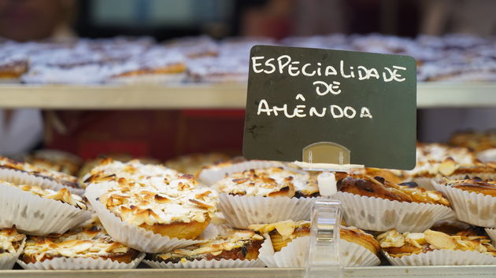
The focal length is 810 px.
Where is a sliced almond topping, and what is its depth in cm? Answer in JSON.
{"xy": [440, 239], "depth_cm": 49.1}
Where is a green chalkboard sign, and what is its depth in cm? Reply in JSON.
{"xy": [330, 107], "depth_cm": 47.2}
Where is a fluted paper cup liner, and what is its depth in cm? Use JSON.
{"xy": [80, 263], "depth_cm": 46.7}
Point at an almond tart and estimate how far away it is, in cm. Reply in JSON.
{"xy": [150, 206], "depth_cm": 48.1}
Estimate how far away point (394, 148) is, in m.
0.47
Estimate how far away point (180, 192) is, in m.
0.51
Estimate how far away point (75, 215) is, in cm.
49.6
